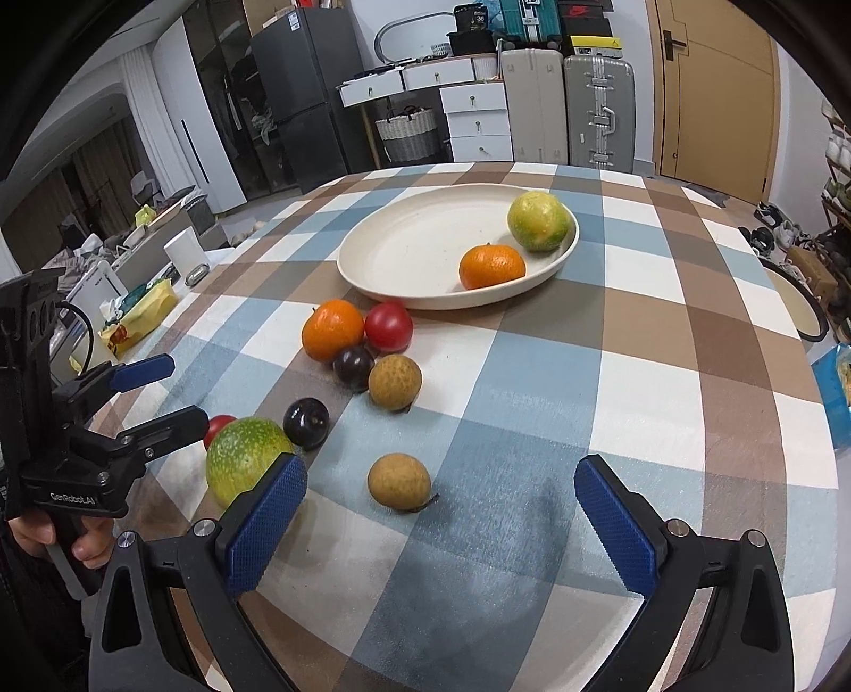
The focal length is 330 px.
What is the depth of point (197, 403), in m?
0.209
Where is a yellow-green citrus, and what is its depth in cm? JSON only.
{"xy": [539, 221], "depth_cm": 20.9}
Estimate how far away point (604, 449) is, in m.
0.135
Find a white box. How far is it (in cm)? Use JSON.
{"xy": [184, 258], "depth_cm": 61.0}
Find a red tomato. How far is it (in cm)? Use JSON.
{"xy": [389, 326], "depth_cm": 18.1}
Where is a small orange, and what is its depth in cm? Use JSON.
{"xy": [492, 266], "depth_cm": 18.4}
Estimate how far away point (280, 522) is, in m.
0.084
